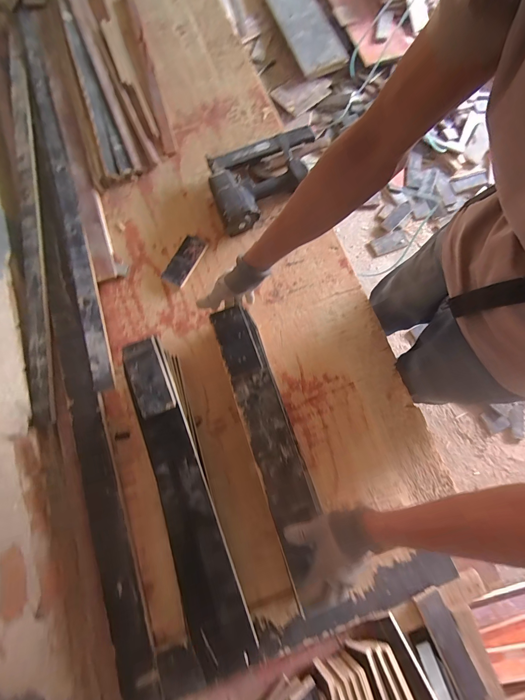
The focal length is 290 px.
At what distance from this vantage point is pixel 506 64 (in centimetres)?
22.4

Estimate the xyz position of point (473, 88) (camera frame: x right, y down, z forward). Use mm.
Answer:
(193, -240, 270)

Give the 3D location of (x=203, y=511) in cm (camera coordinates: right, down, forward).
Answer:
(-10.6, 28.9, 52.7)

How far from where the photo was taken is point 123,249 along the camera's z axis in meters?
0.762

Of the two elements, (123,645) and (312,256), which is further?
(312,256)

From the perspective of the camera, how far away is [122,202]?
2.641 ft

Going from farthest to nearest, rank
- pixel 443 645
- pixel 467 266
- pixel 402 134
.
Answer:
1. pixel 443 645
2. pixel 467 266
3. pixel 402 134

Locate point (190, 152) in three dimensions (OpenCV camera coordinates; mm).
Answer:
(-209, -575, 857)

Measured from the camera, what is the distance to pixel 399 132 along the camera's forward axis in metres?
0.312

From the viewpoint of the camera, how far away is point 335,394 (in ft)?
2.213

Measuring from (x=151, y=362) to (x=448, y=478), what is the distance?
2.171 feet

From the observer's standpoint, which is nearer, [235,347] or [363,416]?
[235,347]

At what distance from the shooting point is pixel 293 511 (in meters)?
0.533

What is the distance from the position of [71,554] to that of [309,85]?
2326 millimetres

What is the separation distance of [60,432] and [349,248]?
1.398 meters

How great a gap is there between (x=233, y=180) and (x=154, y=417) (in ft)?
1.989

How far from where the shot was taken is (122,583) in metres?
0.576

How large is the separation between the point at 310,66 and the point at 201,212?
1576mm

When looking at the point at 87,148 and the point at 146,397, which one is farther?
the point at 87,148

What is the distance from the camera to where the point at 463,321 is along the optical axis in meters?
0.456

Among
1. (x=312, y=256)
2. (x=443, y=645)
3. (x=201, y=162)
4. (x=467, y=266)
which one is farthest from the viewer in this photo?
(x=201, y=162)

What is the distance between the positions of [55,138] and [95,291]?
0.475 m

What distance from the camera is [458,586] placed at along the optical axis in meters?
0.567
